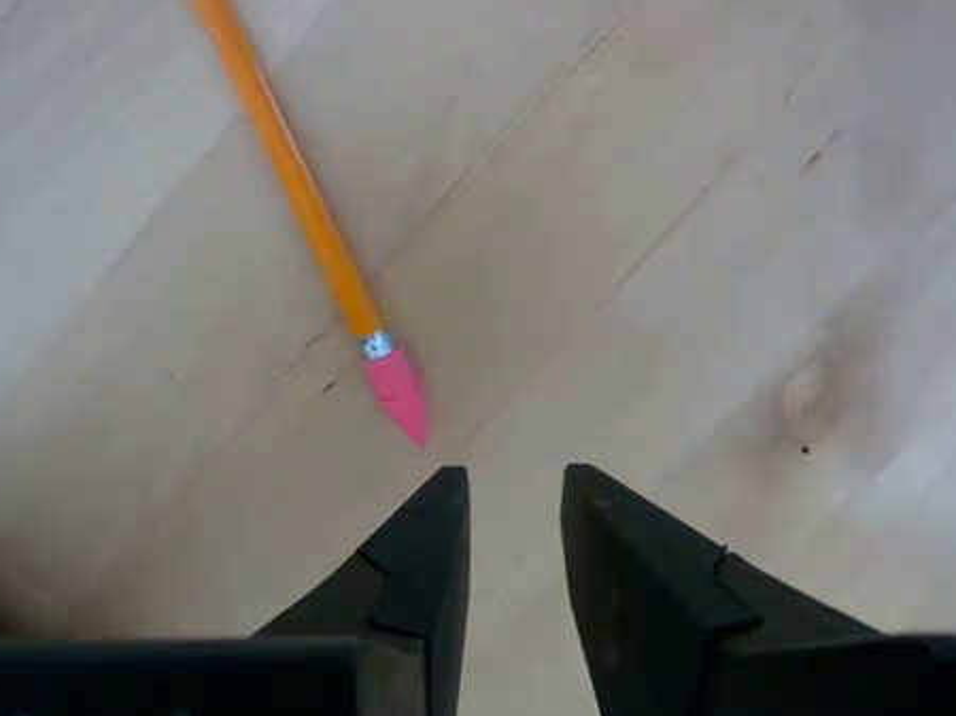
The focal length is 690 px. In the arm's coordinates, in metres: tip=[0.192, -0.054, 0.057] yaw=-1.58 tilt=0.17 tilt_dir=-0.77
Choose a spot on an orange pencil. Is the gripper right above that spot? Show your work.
Orange pencil: at (391, 374)
Where the gripper would land: (457, 399)
Error right in the picture ≈ -0.017 m
Error up in the picture ≈ 0.008 m
Picture right, in the arm's axes = (cos(yaw), sin(yaw)) = (cos(-1.58), sin(-1.58)) = (-0.009, -1.000)
Picture up, in the arm's axes = (-sin(yaw), cos(yaw)) = (1.000, -0.009)
Move = error right * picture right + error up * picture up = -0.017 * (-0.009, -1.000) + 0.008 * (1.000, -0.009) = (0.008, 0.017) m
Target = tip + move = (0.192, -0.054) + (0.008, 0.017) = (0.200, -0.037) m
Length of the move = sqrt(0.008^2 + 0.017^2) = 0.019 m
Lined up (within 0.02 m)? 0.019 < 0.02, so yes
